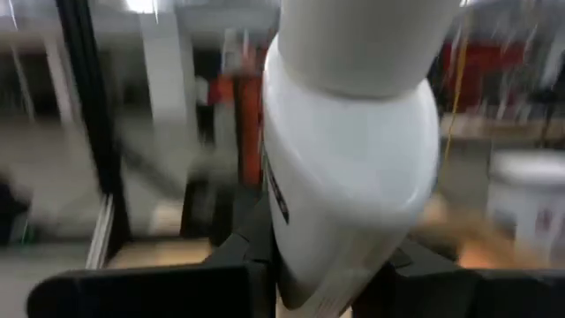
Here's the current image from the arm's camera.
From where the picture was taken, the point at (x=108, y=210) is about 0.5 m away.
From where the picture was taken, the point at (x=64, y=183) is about 2.8 m away.
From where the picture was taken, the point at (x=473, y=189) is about 2.8 m away.
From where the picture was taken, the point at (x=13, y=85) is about 3.7 m away.
